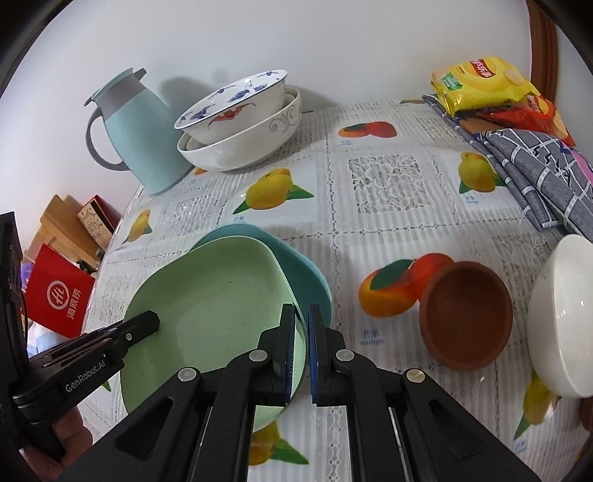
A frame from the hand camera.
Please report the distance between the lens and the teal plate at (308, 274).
15.4 centimeters

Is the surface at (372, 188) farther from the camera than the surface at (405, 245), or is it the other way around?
the surface at (372, 188)

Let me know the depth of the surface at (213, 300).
16.9 centimeters

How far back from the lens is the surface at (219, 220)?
24.7 centimeters

